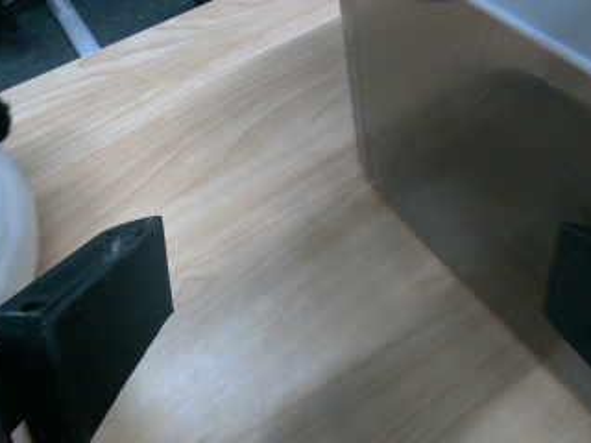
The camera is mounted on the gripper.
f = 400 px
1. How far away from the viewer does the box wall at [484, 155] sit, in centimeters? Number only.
10.1
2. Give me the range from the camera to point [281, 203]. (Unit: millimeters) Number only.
193
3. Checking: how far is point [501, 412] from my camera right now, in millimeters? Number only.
137
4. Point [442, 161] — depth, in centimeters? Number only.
12.6
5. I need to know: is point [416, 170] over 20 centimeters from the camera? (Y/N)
N
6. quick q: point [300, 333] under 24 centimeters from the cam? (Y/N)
Y
